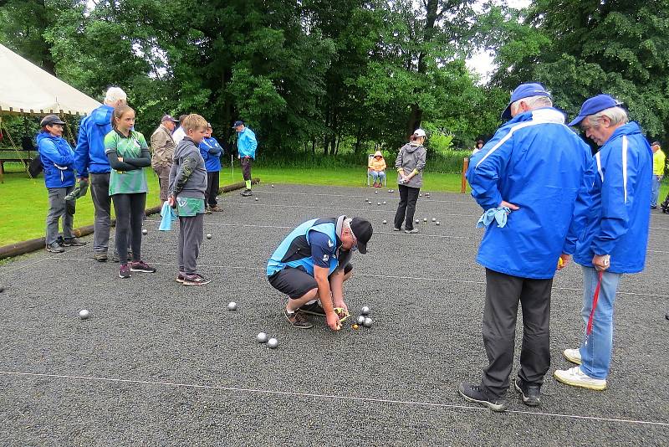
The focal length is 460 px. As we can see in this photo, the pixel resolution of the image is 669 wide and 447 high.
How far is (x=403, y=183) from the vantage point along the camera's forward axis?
8883mm

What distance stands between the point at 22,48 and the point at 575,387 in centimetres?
3156

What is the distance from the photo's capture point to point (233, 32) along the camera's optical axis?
23.2m

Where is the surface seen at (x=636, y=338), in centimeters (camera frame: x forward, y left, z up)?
(443, -292, -111)

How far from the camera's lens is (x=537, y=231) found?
9.44 ft

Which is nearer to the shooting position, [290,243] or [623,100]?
[290,243]

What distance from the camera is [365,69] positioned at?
2762 cm

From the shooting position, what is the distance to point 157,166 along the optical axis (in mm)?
8961

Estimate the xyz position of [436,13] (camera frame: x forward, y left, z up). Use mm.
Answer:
(26797, -5995, 12259)

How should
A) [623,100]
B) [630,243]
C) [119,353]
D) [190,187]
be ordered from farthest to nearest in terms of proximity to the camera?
[623,100]
[190,187]
[119,353]
[630,243]

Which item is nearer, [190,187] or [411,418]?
[411,418]

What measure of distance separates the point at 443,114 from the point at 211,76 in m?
12.8

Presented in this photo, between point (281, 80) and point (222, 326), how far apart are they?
2151 centimetres

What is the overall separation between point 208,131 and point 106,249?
2926 millimetres

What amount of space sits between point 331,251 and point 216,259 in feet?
11.1

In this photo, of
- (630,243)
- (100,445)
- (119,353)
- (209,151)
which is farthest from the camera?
(209,151)

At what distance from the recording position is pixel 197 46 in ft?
76.7

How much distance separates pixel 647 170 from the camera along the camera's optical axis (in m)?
3.11

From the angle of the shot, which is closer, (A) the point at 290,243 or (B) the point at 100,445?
(B) the point at 100,445

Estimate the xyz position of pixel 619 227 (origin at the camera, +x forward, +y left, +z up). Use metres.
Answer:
(3.05, -1.89, -0.03)

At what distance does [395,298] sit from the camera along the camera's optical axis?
537cm

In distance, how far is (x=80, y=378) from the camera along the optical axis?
11.2 feet

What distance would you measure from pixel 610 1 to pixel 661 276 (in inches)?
922
